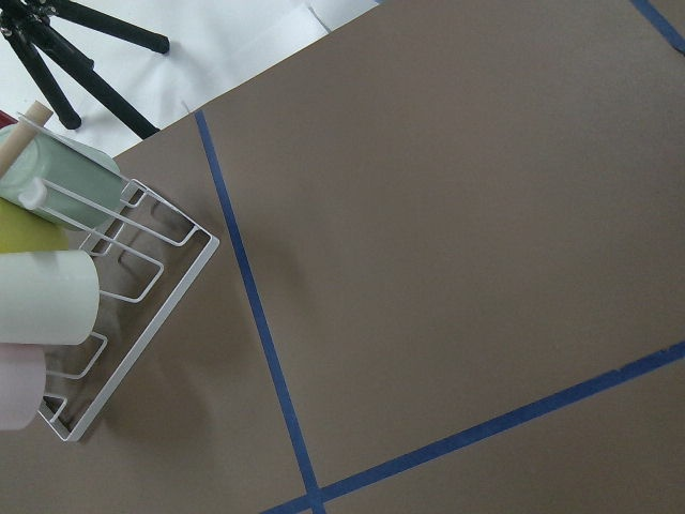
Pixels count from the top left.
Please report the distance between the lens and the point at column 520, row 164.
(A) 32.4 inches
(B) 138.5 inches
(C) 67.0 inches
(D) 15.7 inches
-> D
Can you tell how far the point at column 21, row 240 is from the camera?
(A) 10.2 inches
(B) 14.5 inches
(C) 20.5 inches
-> B
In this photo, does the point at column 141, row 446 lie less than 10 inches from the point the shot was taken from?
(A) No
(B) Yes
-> A
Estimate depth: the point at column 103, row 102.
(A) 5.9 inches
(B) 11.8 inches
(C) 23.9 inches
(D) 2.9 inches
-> C
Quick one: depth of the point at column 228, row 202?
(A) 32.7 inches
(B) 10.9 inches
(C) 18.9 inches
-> C
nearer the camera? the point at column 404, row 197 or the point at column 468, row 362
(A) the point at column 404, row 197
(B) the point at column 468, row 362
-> B
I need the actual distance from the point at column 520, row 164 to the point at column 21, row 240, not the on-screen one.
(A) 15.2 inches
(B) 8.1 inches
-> A
